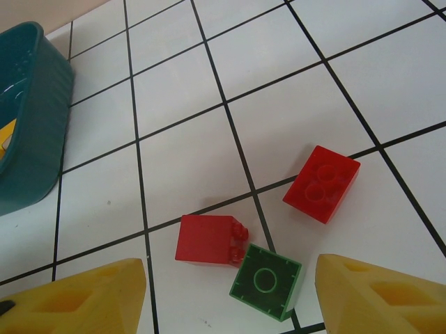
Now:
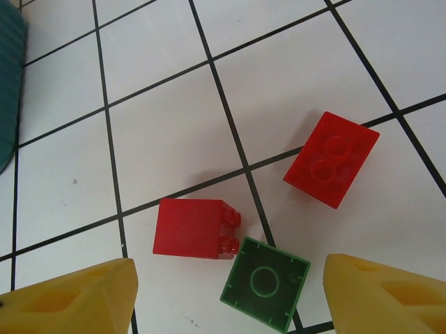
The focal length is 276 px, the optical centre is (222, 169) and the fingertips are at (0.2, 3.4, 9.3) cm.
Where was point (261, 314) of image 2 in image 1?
[262, 306]
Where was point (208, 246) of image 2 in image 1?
[220, 254]
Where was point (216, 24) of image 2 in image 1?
[230, 73]
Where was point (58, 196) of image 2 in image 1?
[94, 215]
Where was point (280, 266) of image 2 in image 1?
[278, 267]
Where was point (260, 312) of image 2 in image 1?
[261, 304]
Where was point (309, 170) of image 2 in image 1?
[304, 193]
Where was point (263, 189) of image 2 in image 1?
[267, 209]
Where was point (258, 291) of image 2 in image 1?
[259, 288]
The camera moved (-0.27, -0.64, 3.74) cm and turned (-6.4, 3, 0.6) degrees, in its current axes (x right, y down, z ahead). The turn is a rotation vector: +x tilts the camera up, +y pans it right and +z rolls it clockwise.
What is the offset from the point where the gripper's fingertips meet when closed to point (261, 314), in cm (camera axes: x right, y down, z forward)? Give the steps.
Same point in image 1: (262, 306)
Lens distortion: small
With the camera's turn undone = (262, 306) rotated by (6.4, -3, -0.6) degrees = (247, 268)
Shift in y = 268 - 314 = -46 px
Pixels from centre = 268 - 169 = 99 px
Depth = (focal length * move down - pixels from centre * move ahead) / shift = (276 * (-0.64) - 99 * 3.74) / (-46) = (-176.64 - 370.26) / (-46) = -546.9 / (-46) = 11.9 cm
Right of the camera = (x - centre x) * depth / focal length = (261 - 222) * 11.9 / 276 = 1.7 cm
Down from the camera = (y - centre y) * depth / focal length = (314 - 169) * 11.9 / 276 = 6.3 cm
From the fingertips = (right, down, depth) - fingertips = (1.7, 6.3, 11.9) - (0.2, 3.4, 9.3) = (1.5, 2.9, 2.6) cm
Would closing now pinch that exact spot? no
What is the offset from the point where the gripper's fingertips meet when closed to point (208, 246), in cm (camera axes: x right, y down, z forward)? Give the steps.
Same point in image 1: (220, 254)
Lens distortion: small
With the camera's turn undone = (220, 254) rotated by (6.4, -3, -0.6) degrees = (206, 221)
Shift in y = 221 - 246 = -25 px
Pixels from centre = 221 - 169 = 52 px
Depth = (focal length * move down - pixels from centre * move ahead) / shift = (276 * (-0.64) - 52 * 3.74) / (-25) = (-176.64 - 194.48) / (-25) = -371.12 / (-25) = 14.8 cm
Right of the camera = (x - centre x) * depth / focal length = (208 - 222) * 14.8 / 276 = -0.8 cm
Down from the camera = (y - centre y) * depth / focal length = (246 - 169) * 14.8 / 276 = 4.1 cm
From the fingertips = (right, down, depth) - fingertips = (-0.8, 4.1, 14.8) - (0.2, 3.4, 9.3) = (-1.0, 0.7, 5.5) cm
Would closing now pinch that exact spot? no
